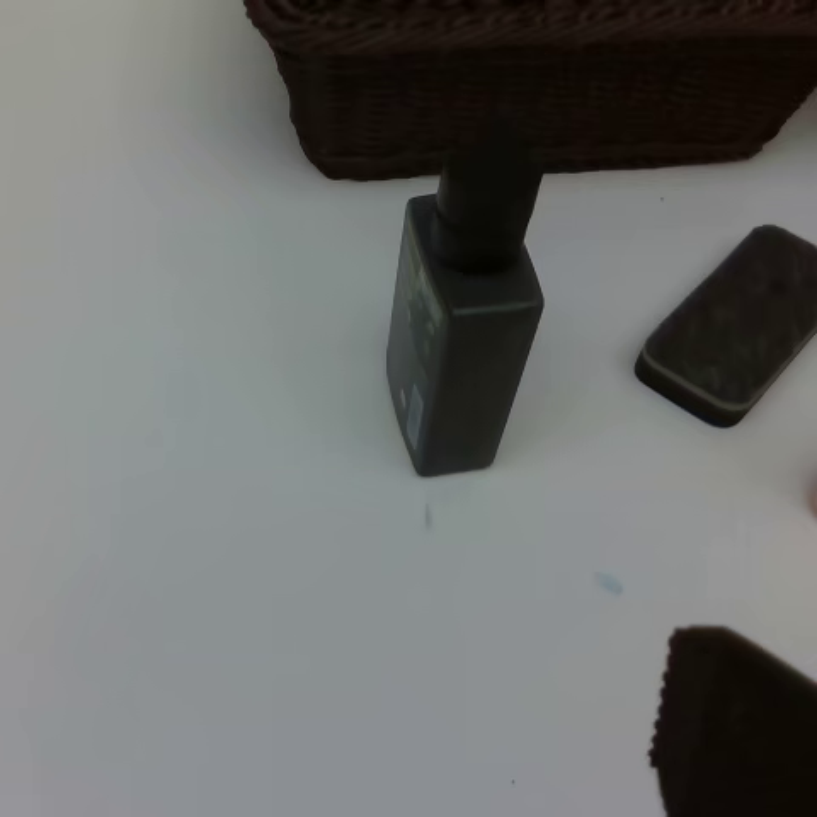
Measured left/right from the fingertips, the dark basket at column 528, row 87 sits 4.3 inches right.
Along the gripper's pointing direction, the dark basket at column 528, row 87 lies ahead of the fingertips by 15.0 inches.
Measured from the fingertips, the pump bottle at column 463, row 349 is 9.4 inches away.
